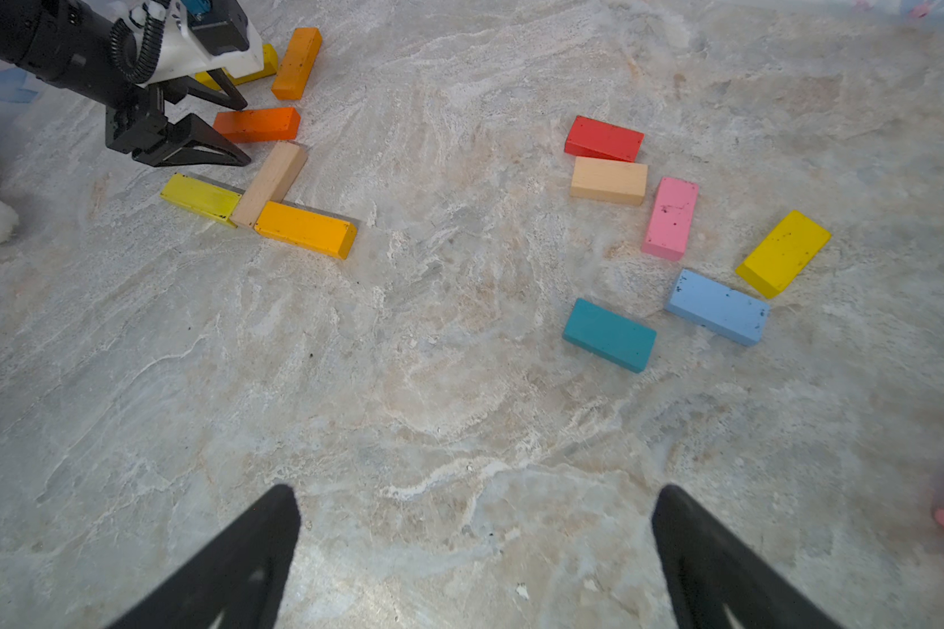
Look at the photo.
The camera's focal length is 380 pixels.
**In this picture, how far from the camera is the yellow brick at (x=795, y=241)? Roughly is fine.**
28 centimeters

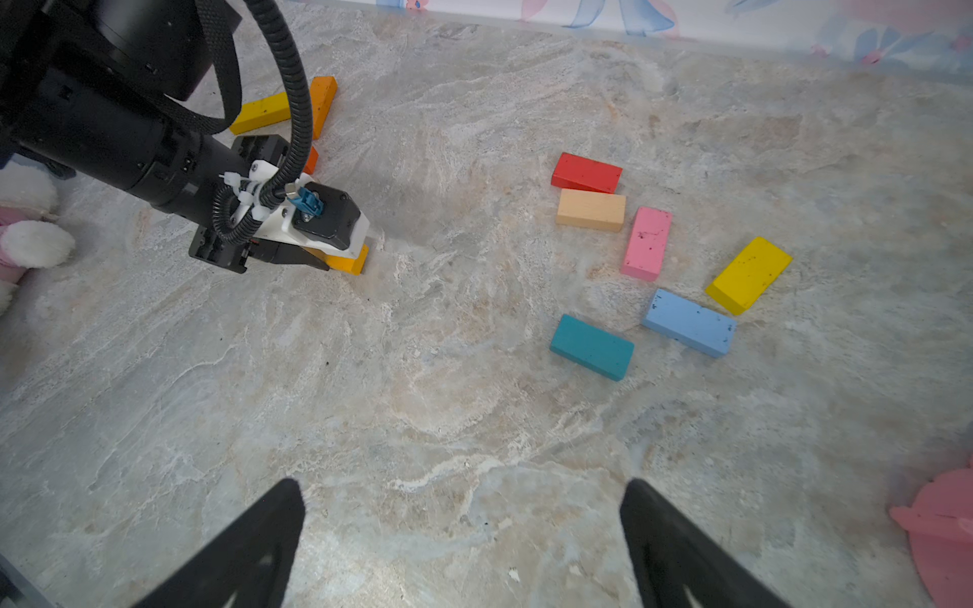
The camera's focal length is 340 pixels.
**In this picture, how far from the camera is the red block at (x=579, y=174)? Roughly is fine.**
34 centimeters

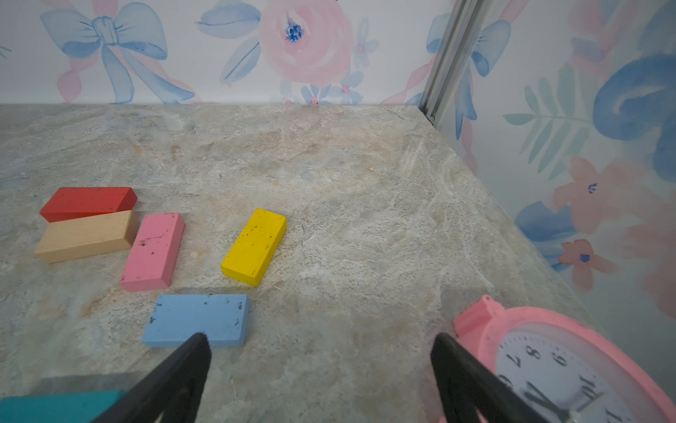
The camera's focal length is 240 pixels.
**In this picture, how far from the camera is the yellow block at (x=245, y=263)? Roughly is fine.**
18 centimeters

